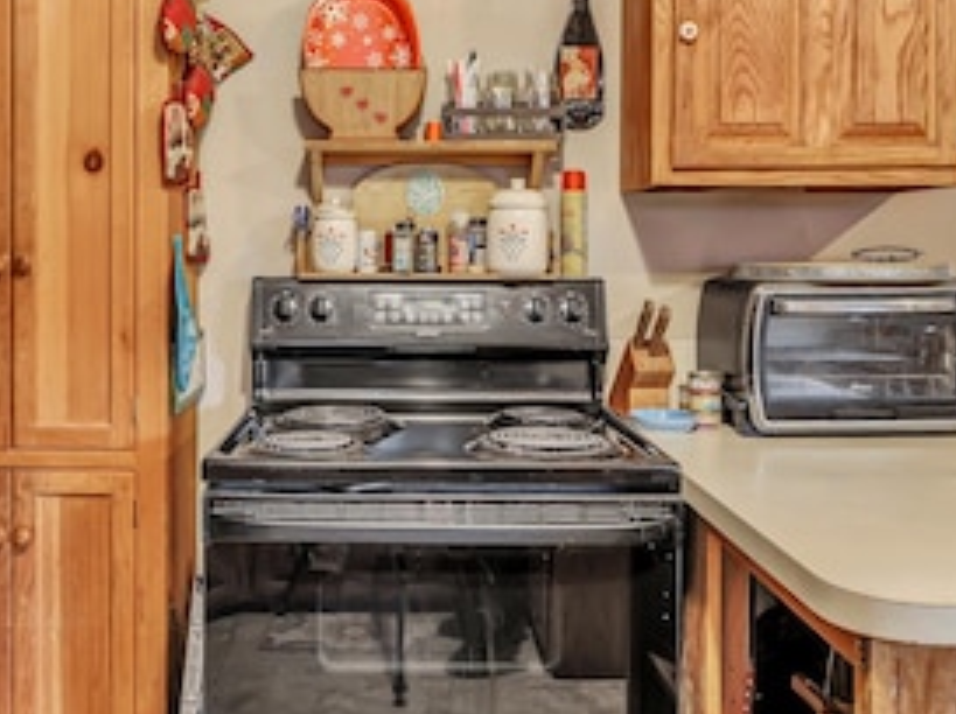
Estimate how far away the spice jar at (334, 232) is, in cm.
239.5
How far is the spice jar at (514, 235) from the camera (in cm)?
237.3
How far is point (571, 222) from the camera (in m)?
2.412
